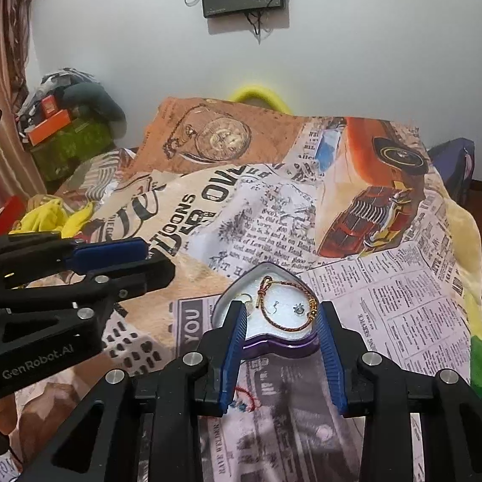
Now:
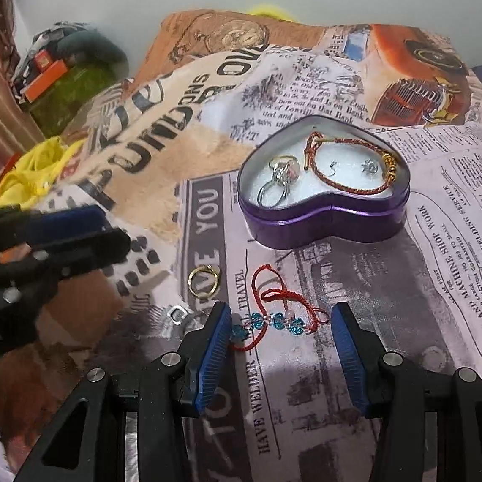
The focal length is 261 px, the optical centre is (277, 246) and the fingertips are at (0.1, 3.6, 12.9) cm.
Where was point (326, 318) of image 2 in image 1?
[260, 404]
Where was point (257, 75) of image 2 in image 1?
[231, 210]
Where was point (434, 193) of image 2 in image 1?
[349, 321]
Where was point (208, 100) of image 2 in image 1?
[193, 232]
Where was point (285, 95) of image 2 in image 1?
[252, 229]
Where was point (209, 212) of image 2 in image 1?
[193, 327]
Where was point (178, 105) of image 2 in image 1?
[170, 223]
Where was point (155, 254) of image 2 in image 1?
[158, 355]
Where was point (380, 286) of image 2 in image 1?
[296, 388]
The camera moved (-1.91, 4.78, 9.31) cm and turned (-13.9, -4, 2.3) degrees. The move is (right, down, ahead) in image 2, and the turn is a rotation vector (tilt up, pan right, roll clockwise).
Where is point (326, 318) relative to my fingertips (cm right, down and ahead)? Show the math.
Same point in image 1: (260, 404)
Lens distortion: too large to triangulate
Depth ≈ 12.0 cm
Right of the camera ≈ 2.3 cm
Down from the camera ≈ 3.5 cm
Offset = (right, down, depth) − fingertips = (2.3, 3.5, 12.0) − (0.1, 3.6, 12.9) = (2.2, -0.1, -0.9) cm
Between the fingers? maybe
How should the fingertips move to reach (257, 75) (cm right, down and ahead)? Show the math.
Same point in image 1: (231, 210)
Lens distortion: too large to triangulate
Depth ≈ 22.2 cm
Right of the camera ≈ -2.1 cm
Down from the camera ≈ -17.2 cm
Offset = (right, down, depth) − fingertips = (-2.1, -17.2, 22.2) − (0.1, 3.6, 12.9) = (-2.2, -20.8, 9.3) cm
Between the fingers? no
